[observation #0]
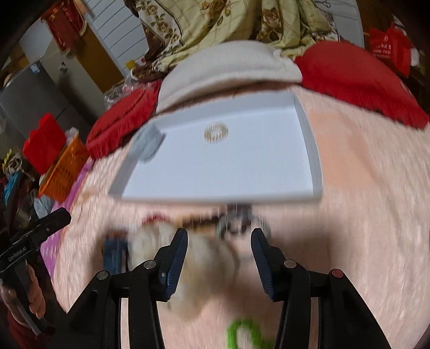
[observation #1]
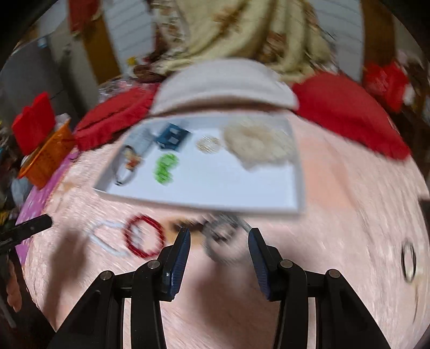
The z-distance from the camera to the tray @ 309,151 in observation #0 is nineteen centimetres.
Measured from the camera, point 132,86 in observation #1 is seventy-three centimetres away.
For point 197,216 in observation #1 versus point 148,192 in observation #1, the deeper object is point 148,192 in observation #1.
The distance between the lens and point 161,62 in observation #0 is sixty-five centimetres.
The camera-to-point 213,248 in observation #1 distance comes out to eighteen centimetres.
